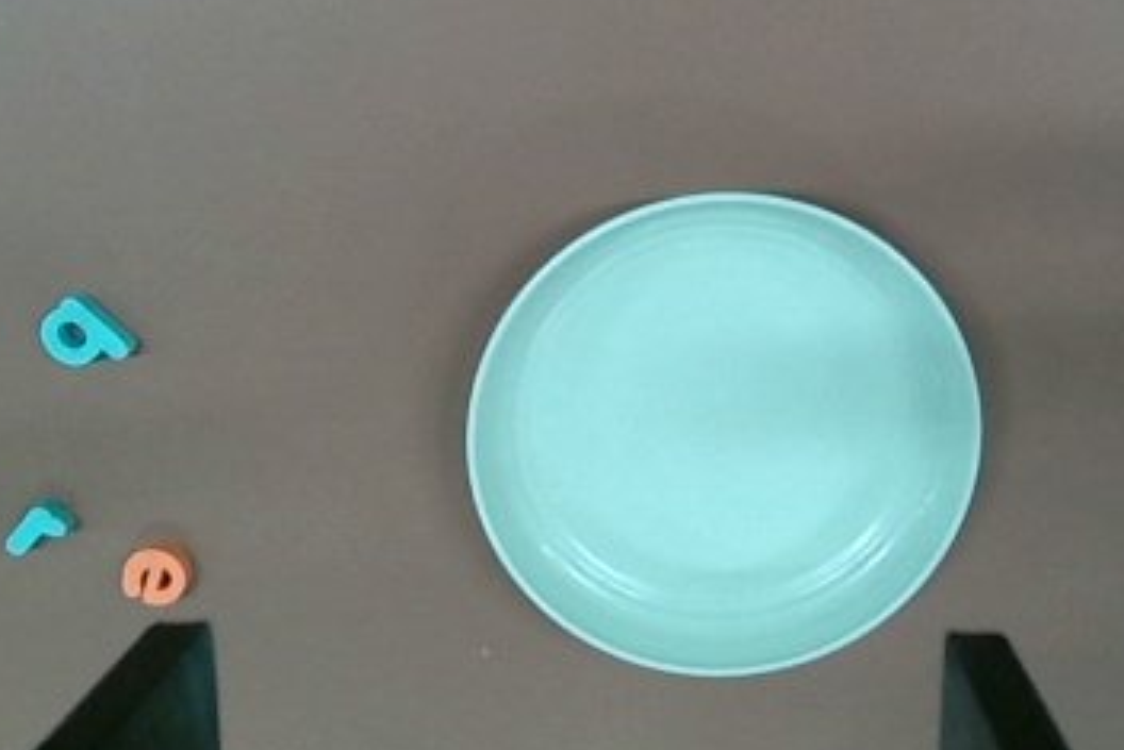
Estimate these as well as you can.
| true width of the blue plate seen at [723, 429] | 19.8 centimeters |
| the blue plate seen at [723, 429] depth from viewpoint | 49.6 centimeters |
